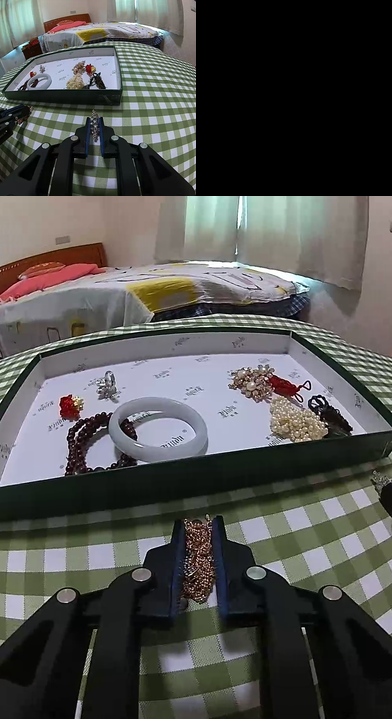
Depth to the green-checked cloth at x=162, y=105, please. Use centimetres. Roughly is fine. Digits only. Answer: 14
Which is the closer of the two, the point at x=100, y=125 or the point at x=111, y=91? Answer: point at x=100, y=125
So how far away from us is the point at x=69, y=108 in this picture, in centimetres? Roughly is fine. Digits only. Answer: 15
